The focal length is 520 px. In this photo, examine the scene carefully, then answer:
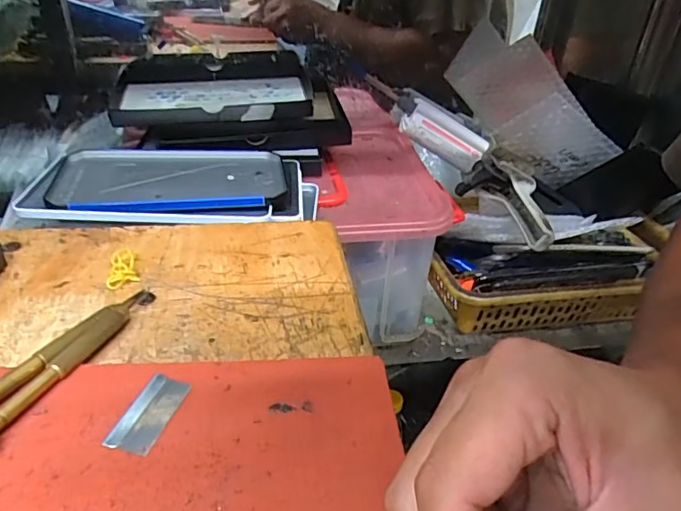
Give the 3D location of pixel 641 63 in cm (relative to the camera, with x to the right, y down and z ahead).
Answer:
(33.4, -21.3, 58.6)

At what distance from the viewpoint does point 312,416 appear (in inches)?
8.69

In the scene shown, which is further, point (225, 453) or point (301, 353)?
point (301, 353)

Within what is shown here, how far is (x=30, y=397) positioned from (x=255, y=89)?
1.242 feet

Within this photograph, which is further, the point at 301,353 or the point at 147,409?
the point at 301,353

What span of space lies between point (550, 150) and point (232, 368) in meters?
0.47

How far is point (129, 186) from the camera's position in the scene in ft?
1.33

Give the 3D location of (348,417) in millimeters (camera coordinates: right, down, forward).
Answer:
(3, 68, 222)

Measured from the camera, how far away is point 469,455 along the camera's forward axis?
0.15m

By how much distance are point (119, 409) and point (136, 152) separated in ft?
0.91

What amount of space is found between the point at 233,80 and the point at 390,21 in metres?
0.43

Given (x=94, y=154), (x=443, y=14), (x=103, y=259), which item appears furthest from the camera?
(x=443, y=14)

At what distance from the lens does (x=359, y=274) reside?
492 millimetres

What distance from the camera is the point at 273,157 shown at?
0.46m

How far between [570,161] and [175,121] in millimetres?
417

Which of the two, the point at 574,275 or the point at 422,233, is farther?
the point at 574,275

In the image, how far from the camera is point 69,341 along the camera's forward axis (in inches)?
9.50

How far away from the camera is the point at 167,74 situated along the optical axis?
513mm

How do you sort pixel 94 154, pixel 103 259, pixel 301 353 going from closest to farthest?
pixel 301 353, pixel 103 259, pixel 94 154

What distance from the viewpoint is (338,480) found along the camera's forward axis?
0.20 meters

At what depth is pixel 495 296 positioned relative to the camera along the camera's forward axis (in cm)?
50.5

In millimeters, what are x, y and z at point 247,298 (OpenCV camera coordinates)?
(-53, 24, 294)

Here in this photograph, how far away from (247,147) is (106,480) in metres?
0.33
